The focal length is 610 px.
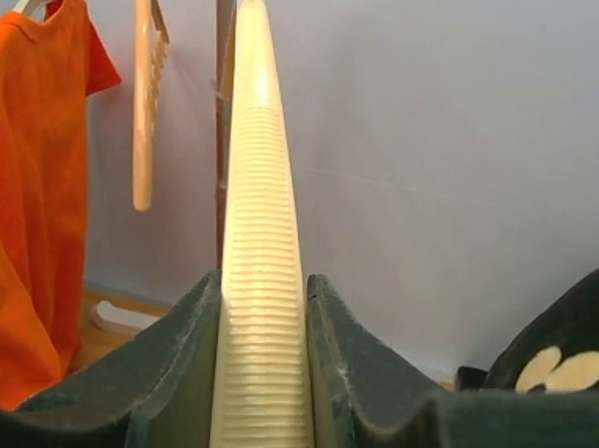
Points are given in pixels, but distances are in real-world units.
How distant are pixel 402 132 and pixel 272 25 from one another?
19.2 centimetres

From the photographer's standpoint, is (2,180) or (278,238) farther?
(2,180)

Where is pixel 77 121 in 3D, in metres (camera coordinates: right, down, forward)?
(-0.211, -0.098, 0.574)

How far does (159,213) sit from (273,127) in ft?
2.353

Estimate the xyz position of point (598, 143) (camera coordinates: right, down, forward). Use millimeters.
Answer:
(315, -85, 641)

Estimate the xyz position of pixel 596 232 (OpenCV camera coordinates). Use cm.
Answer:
(33.1, 0.9, 68.0)

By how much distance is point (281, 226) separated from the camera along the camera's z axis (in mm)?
135

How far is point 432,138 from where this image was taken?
0.692m

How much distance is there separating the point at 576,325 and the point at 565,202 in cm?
22.2

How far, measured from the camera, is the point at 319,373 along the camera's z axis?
3.84 inches

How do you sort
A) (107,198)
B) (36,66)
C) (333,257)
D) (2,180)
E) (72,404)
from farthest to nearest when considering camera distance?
1. (107,198)
2. (333,257)
3. (36,66)
4. (2,180)
5. (72,404)

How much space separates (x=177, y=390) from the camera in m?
0.083

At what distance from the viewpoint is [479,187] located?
699 mm

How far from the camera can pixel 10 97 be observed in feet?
1.304

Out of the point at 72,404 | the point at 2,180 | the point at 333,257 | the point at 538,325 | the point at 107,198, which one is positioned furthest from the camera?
the point at 107,198

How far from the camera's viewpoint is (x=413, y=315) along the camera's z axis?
796mm

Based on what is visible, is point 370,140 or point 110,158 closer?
point 370,140

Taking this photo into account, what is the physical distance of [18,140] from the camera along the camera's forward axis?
1.369ft

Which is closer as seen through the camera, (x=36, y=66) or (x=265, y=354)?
(x=265, y=354)

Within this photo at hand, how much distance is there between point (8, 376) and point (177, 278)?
1.718 feet

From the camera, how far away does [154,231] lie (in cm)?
86.2

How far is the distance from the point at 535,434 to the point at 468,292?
0.755 m

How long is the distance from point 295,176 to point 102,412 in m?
0.698
